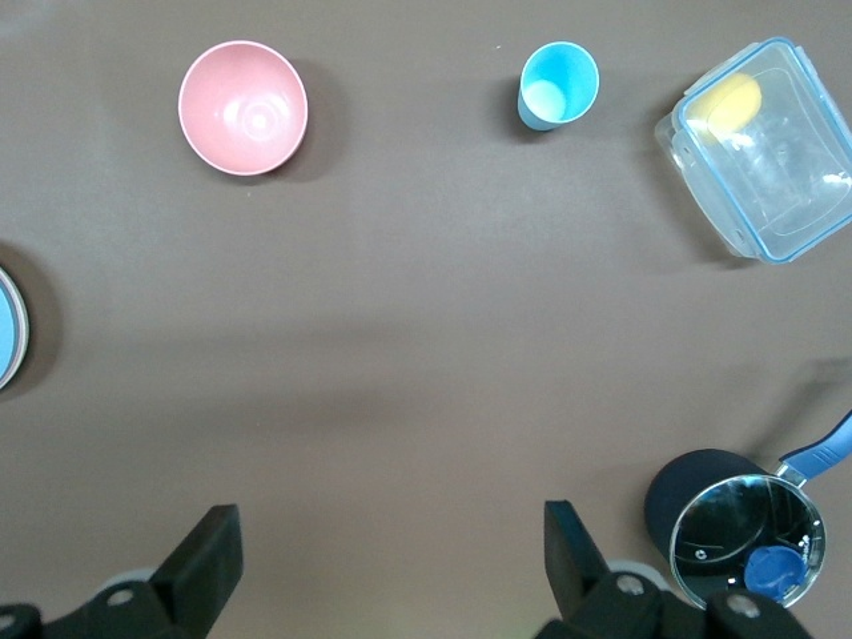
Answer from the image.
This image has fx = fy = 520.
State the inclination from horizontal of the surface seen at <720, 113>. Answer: Approx. 4 degrees
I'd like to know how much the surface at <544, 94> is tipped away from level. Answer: Approx. 6 degrees
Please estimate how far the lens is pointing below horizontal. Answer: Approx. 83 degrees
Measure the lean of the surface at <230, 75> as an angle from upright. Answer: Approx. 50 degrees
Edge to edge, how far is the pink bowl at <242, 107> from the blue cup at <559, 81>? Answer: Approx. 224 millimeters
